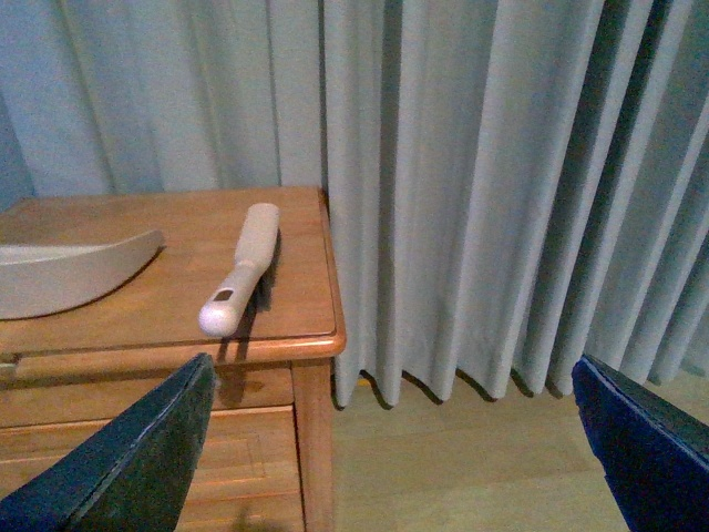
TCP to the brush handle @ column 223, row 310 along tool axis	0.169 metres.
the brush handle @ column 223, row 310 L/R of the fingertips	Left.
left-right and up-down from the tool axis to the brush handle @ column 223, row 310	0.097 metres to the left; 0.103 metres down.
